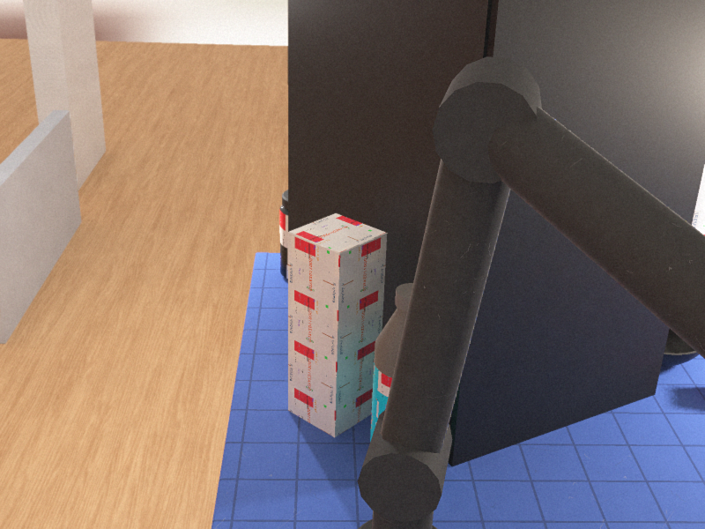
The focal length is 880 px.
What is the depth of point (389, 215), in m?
0.851
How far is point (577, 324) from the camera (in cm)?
85.1
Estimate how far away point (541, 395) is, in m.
0.867
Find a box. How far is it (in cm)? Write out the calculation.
Pixel: (334, 320)
Opposite edges: (337, 213), (337, 435)
Apparent size = 435 − 213 = 222 px
Real size ≈ 22.0 cm
Distance from the camera = focal length × real size / apparent size = 880 × 22.0 / 222 = 87.2 cm
